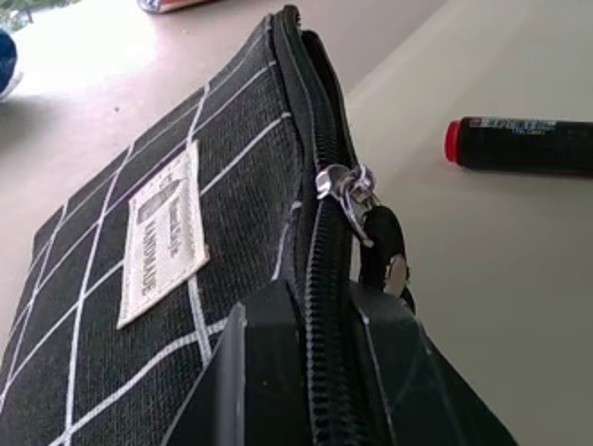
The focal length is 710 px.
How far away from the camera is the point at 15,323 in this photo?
238 mm

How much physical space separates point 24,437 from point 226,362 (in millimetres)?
100

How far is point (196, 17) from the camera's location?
57.1 cm

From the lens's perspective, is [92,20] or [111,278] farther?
[92,20]

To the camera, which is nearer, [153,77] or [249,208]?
[249,208]

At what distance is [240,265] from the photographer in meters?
0.133

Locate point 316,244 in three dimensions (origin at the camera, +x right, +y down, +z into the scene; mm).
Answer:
(2, 3, 99)

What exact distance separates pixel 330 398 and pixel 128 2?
650mm

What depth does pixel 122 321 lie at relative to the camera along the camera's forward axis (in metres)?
0.155

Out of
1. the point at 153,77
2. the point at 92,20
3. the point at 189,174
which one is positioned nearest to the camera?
the point at 189,174

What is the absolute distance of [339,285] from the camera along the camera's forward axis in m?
0.089

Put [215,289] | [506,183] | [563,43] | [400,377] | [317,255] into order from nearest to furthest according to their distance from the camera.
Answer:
[400,377]
[317,255]
[215,289]
[506,183]
[563,43]

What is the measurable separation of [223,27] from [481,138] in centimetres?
30.7

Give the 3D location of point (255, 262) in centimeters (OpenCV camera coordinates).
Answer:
(-0.8, 0.7, 12.9)

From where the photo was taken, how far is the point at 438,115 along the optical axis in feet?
1.070

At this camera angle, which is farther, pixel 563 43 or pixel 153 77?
pixel 153 77

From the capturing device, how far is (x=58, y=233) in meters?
0.238

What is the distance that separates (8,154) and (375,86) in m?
0.204

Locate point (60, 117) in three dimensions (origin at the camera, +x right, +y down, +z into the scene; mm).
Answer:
(-144, -64, 429)

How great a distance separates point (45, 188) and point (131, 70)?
166mm

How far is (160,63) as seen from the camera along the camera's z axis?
484mm

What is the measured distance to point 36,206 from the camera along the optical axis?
32.7cm

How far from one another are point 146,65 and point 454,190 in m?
0.285
